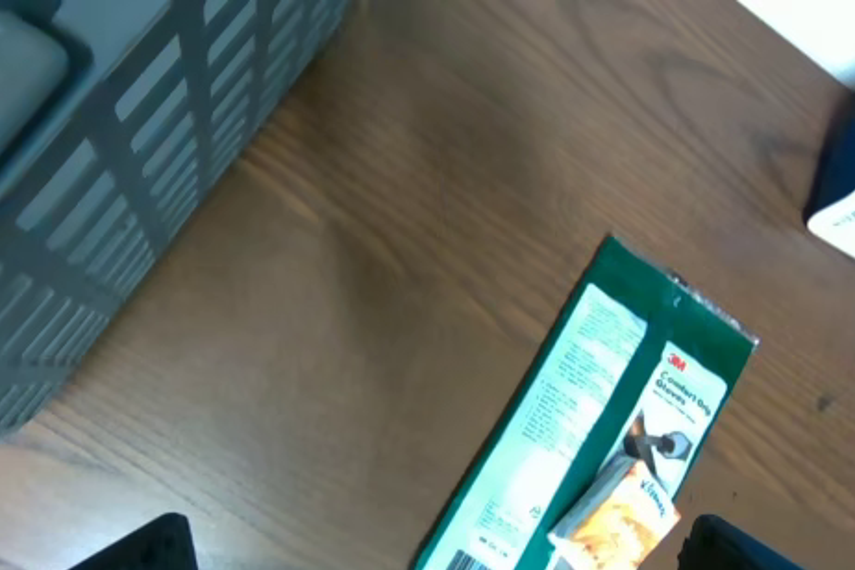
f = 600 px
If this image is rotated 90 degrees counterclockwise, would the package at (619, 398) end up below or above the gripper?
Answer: above
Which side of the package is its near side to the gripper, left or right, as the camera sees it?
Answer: left
